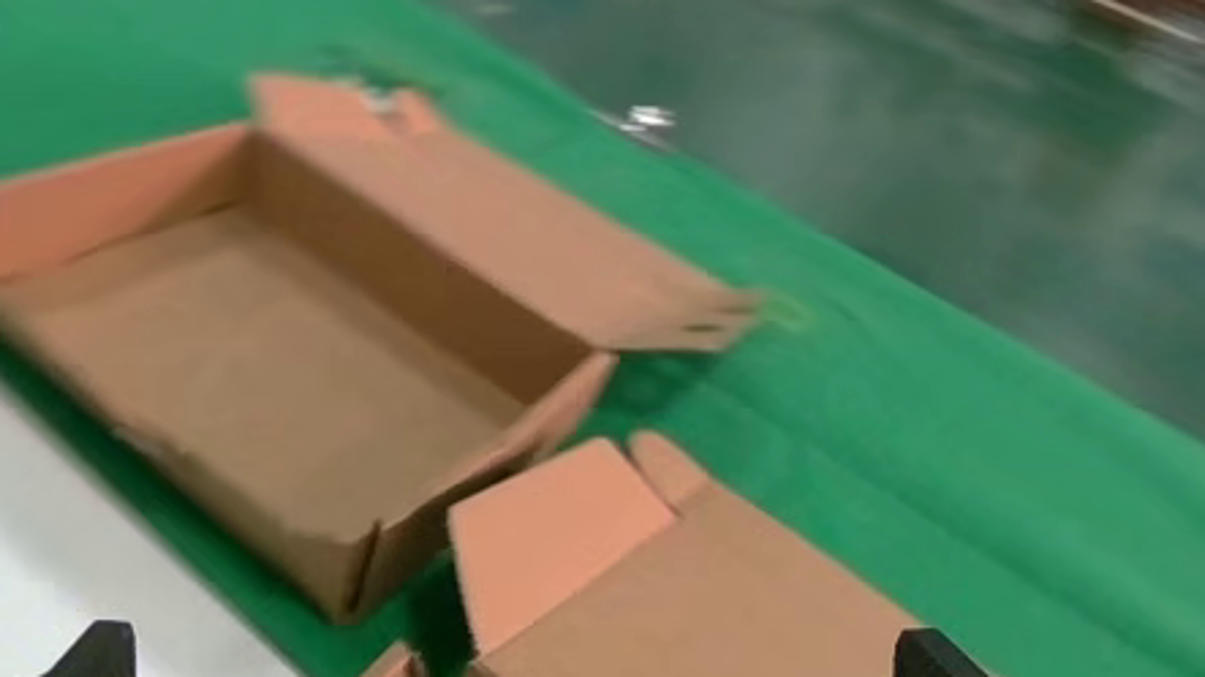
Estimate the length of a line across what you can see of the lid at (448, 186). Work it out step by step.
True span ~ 31.0 cm
Opposite edges: (265, 77), (716, 346)
Span in the image = sqrt((716 - 265)**2 + (346 - 77)**2) = 525 px
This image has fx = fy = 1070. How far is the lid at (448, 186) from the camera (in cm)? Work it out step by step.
Distance from the camera = focal length * true span / span in the image = 1070 * 31.0 / 525 = 63.2 cm
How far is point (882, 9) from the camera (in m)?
4.859
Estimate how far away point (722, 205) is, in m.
0.831
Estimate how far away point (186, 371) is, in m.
0.482
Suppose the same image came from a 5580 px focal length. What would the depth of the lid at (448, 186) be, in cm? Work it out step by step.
Distance from the camera = focal length * true span / span in the image = 5580 * 31.0 / 525 = 329.5 cm
